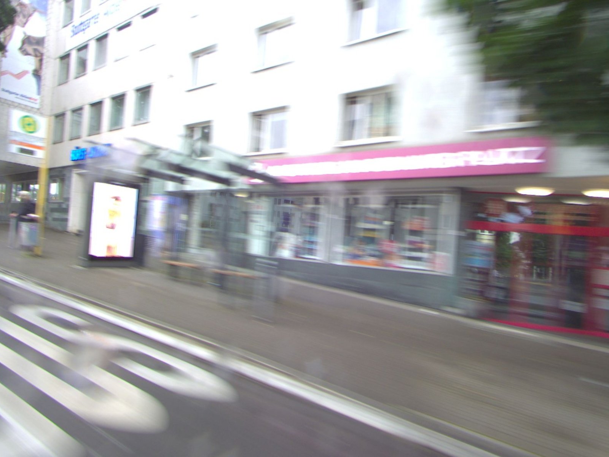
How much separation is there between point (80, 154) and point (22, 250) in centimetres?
999

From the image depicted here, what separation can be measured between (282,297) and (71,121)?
1776 centimetres

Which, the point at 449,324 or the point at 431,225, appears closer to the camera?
the point at 449,324

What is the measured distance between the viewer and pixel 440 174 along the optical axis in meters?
8.45

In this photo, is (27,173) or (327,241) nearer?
(327,241)

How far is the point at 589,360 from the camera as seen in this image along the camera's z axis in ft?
19.2

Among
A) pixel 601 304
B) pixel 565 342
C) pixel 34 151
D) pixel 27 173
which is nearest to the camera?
pixel 565 342

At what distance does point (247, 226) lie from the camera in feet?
42.2

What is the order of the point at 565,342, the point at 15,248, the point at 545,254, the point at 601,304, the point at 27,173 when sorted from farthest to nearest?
1. the point at 27,173
2. the point at 545,254
3. the point at 15,248
4. the point at 601,304
5. the point at 565,342

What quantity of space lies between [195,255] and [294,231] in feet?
12.7

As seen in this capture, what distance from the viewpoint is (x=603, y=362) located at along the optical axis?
19.0ft

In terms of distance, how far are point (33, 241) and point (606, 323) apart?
46.3 feet

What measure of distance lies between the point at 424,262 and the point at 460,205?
1.69 meters

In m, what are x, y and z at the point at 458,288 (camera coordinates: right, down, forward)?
(3.63, 1.37, 8.86)

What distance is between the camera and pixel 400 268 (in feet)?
31.9

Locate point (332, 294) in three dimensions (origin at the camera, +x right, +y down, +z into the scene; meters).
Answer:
(0.69, 1.58, 9.30)

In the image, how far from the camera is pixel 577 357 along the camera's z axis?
5.95 m

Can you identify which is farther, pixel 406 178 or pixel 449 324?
pixel 406 178

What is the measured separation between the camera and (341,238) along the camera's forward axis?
11153 millimetres

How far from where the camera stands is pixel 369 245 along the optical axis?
10458 mm

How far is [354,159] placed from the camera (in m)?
9.69

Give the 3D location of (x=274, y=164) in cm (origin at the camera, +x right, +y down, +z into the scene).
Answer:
(-90, -183, 1125)

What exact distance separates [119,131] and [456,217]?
14.6m
